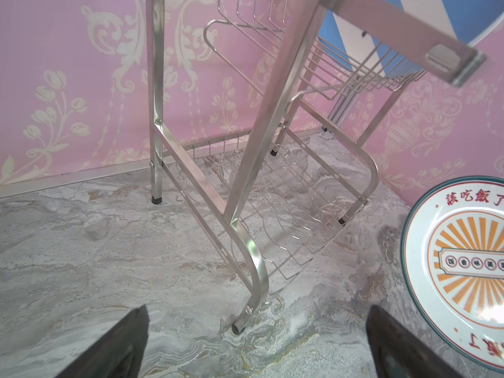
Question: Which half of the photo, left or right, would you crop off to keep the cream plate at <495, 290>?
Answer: left

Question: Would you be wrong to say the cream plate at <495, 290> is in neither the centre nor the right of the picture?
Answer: yes

